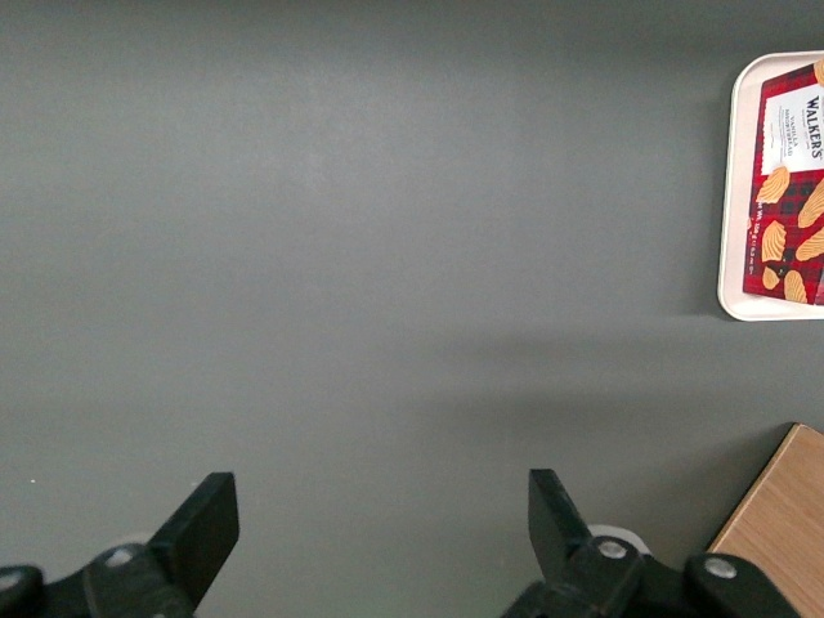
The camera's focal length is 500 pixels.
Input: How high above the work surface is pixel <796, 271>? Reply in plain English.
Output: Its height is 72 millimeters.
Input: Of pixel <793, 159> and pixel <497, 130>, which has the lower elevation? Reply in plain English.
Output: It's pixel <497, 130>.
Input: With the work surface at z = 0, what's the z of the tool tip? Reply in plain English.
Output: The drop is 397 millimeters.
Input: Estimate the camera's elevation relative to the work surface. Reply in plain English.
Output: The camera is at 546 millimeters.
